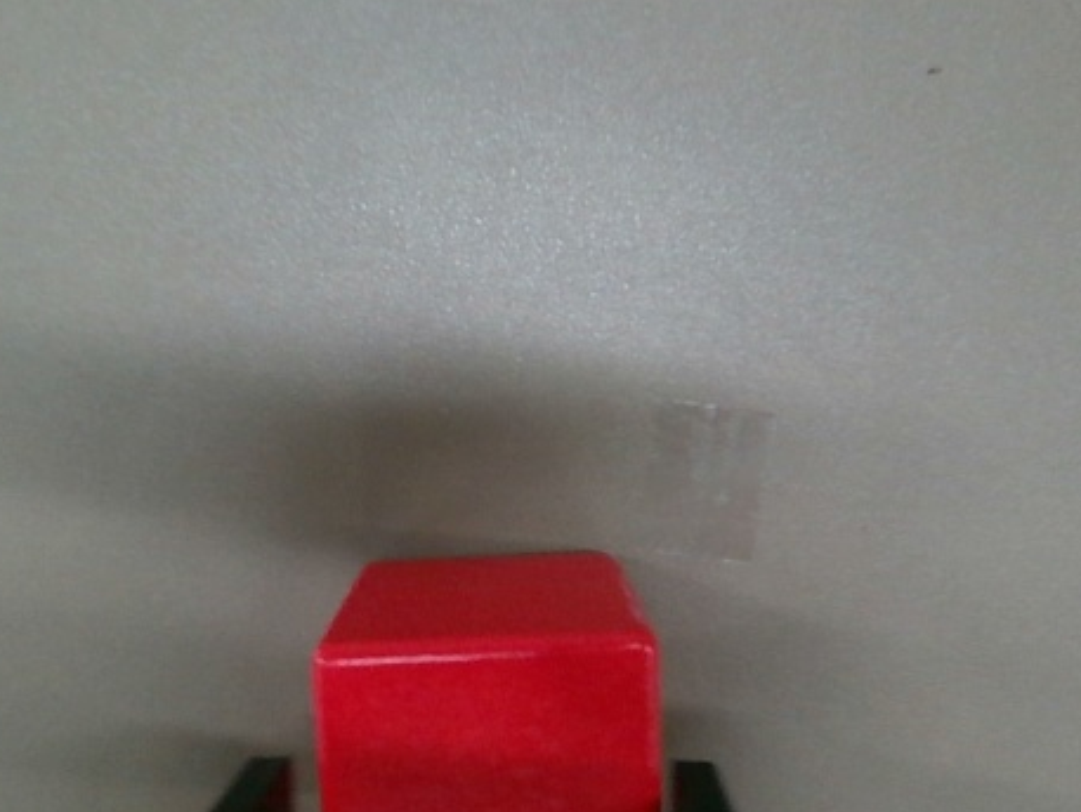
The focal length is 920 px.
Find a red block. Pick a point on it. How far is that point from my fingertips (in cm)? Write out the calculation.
Where the fingertips would meet: at (481, 802), depth ~ 16.4 cm
Red block: at (487, 688), depth ~ 13.2 cm
Ahead = object depth - fingertip depth = 13.2 - 16.4 = -3.2 cm
Right of the fingertips ~ 0.3 cm
Down from the fingertips ~ -2.9 cm
Total distance = sqrt(ahead**2 + right**2 + down**2) = sqrt((-3.2)**2 + 0.3**2 + (-2.9)**2) = 4.3 cm
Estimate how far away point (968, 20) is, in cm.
16.6
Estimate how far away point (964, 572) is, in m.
0.181
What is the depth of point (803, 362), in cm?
17.4
